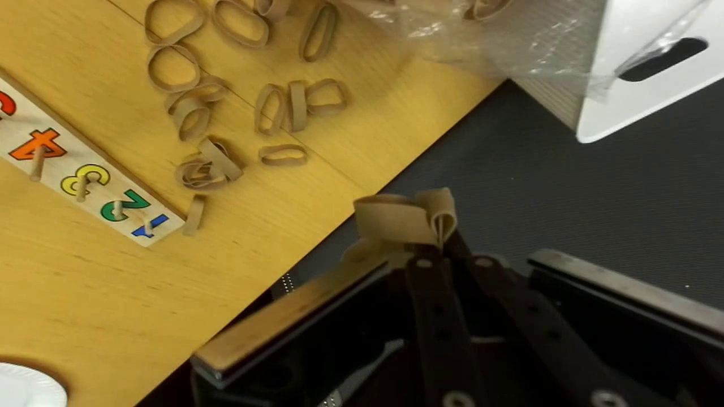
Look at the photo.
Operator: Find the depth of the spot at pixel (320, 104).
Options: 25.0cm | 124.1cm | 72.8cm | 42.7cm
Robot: 42.7cm
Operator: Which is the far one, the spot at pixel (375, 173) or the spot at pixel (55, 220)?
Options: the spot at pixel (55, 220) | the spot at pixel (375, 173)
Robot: the spot at pixel (375, 173)
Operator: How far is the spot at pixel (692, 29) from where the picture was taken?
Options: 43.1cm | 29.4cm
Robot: 43.1cm
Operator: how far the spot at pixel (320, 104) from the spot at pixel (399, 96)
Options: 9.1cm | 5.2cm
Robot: 9.1cm
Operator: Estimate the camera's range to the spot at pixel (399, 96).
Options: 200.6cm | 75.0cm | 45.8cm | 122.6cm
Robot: 45.8cm
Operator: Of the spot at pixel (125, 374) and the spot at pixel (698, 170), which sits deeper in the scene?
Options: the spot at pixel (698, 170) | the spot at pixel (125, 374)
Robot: the spot at pixel (125, 374)
